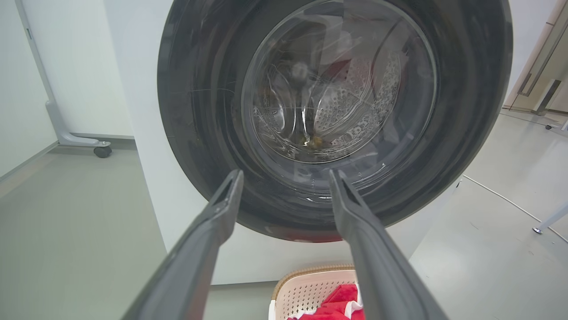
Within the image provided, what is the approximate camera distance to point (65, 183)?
805 mm

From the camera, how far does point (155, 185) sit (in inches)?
14.68

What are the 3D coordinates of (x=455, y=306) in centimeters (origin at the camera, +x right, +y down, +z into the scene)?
(49.5, 39.6, 60.3)

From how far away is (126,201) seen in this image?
78.9 cm

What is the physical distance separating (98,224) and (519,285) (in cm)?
143.6

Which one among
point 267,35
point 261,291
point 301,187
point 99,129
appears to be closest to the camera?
point 267,35

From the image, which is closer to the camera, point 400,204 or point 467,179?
point 400,204

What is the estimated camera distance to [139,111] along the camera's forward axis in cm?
29.9

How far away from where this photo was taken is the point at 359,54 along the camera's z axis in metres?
0.31

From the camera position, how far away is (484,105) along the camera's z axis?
0.32 m

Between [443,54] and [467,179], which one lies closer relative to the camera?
[443,54]

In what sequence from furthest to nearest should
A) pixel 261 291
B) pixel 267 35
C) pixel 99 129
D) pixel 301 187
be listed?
pixel 99 129 → pixel 261 291 → pixel 301 187 → pixel 267 35

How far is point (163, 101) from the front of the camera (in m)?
0.27

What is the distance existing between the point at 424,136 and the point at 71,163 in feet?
4.28

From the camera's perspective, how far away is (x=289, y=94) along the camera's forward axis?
0.34 meters

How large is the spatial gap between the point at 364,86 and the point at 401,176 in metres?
0.18

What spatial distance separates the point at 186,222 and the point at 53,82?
0.96m

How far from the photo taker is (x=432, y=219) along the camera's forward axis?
20.00 inches

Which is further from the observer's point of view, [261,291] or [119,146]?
[119,146]

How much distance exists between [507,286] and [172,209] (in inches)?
41.29

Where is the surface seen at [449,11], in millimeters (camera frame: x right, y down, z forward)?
(199, -192, 249)

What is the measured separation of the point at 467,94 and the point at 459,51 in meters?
0.07

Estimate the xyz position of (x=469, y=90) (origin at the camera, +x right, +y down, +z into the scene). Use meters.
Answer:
(0.275, -0.119, 0.313)
